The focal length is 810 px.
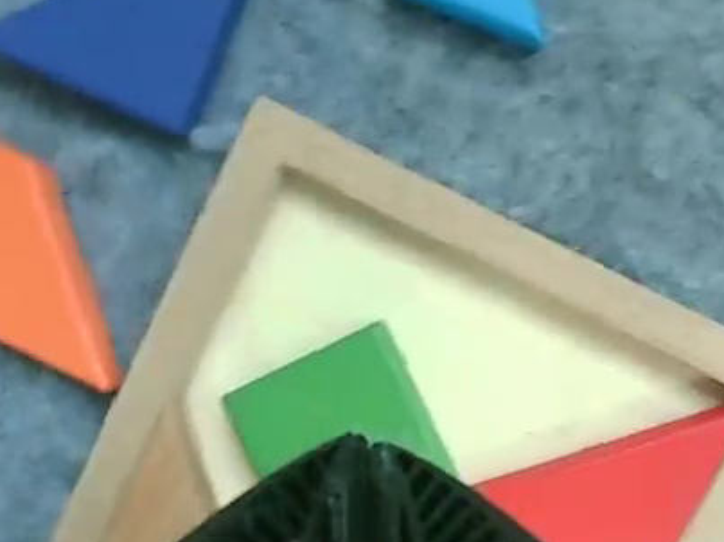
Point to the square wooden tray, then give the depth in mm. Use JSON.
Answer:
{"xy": [509, 243], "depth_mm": 152}

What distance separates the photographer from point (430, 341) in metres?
0.16

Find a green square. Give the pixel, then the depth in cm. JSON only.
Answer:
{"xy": [322, 388], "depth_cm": 15.6}

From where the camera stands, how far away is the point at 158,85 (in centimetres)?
16.0

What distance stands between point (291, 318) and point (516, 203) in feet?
0.17

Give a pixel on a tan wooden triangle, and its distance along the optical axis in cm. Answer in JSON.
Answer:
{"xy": [151, 515], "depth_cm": 16.3}

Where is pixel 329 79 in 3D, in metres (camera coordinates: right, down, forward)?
(-0.006, -0.038, 0.164)

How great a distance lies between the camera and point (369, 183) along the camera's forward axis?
15.6 cm

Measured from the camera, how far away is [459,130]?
0.16 metres

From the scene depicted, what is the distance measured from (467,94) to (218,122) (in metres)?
0.05

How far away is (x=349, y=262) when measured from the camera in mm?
162

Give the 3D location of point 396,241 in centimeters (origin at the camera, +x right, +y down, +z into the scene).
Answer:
(0.7, -0.6, 16.0)

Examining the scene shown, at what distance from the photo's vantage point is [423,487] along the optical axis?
113 mm

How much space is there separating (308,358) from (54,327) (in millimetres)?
50

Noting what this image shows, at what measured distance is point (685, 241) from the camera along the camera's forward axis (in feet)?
0.51

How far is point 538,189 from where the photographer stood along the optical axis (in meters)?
0.16

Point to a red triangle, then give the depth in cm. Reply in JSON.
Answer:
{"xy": [629, 496], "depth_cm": 14.9}
